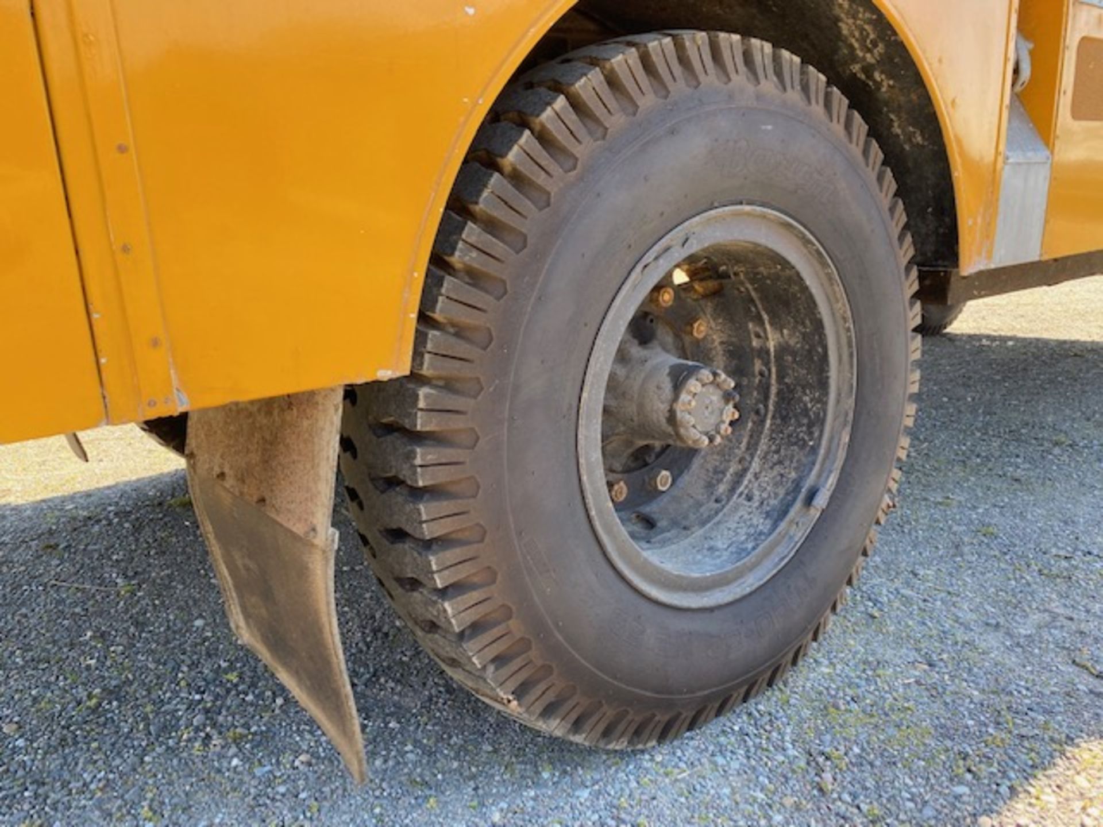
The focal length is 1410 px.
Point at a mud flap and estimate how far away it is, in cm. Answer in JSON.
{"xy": [278, 543], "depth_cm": 191.0}
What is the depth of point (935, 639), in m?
2.509
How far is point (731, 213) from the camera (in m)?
2.109
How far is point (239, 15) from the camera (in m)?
1.529
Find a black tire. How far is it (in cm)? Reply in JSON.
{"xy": [528, 363], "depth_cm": 186.3}
